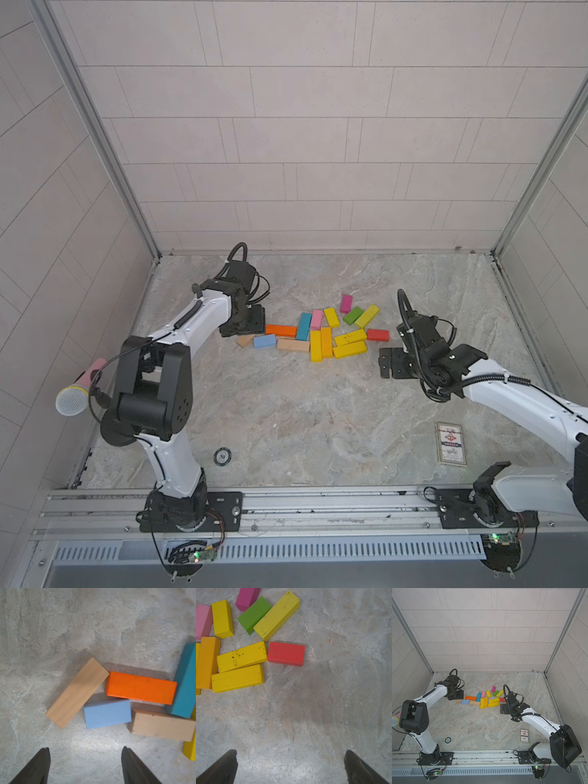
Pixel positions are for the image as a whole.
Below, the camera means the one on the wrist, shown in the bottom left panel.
Measure the orange block at (x=141, y=687) for me, longest side. -> about 9.2 cm
I'd like to know the width of the orange block at (x=141, y=687). -> about 2.9 cm
The plain wood block at (x=77, y=692) — how wide is it in reality? -> about 2.9 cm
real length of the plain wood block at (x=77, y=692)? -> about 8.6 cm
